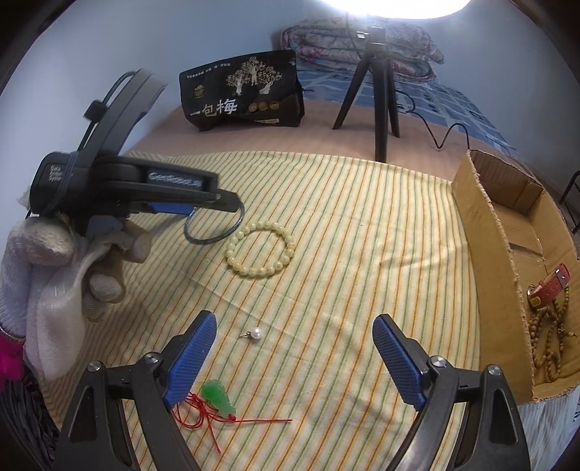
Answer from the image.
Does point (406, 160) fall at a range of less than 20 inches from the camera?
Yes
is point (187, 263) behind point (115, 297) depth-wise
Yes
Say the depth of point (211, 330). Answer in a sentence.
I'd say 4.2 inches.
